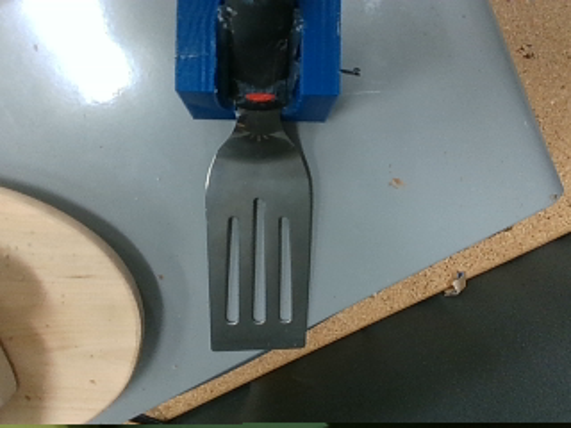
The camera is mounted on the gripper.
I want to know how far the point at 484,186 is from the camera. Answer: About 23.0 centimetres from the camera.
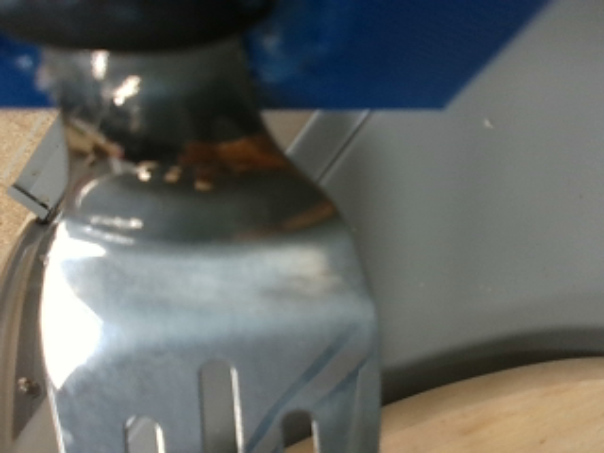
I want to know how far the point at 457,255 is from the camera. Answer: About 13.2 centimetres from the camera.
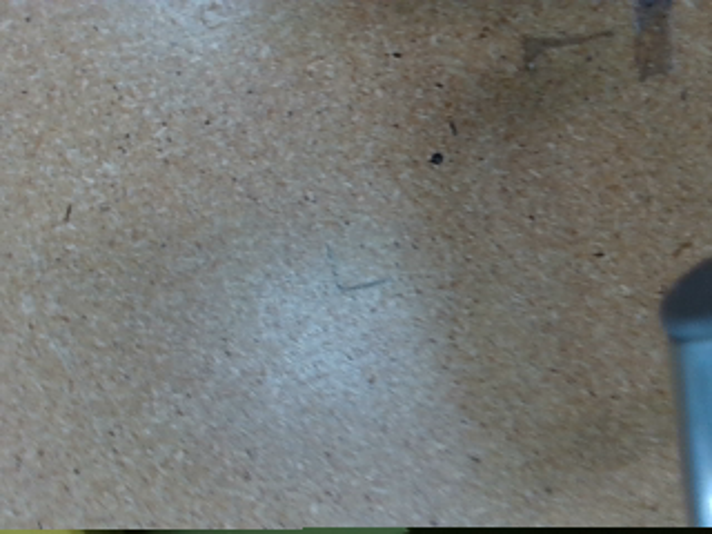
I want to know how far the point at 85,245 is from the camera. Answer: About 20.8 centimetres from the camera.
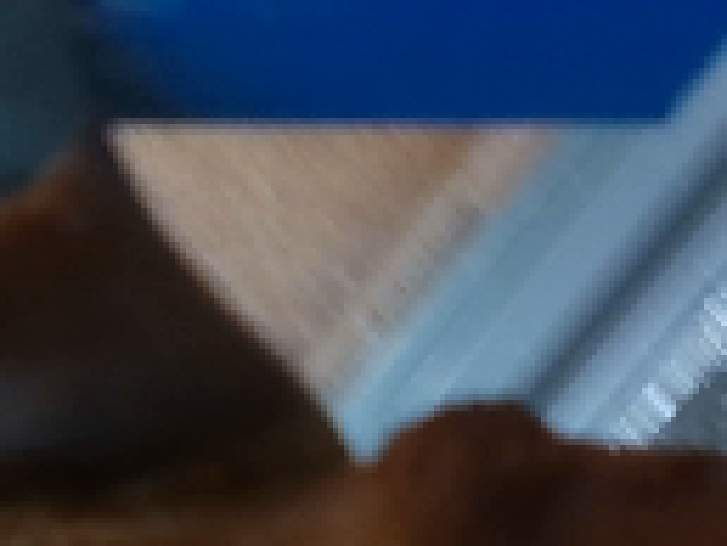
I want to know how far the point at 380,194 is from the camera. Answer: About 35.3 centimetres from the camera.
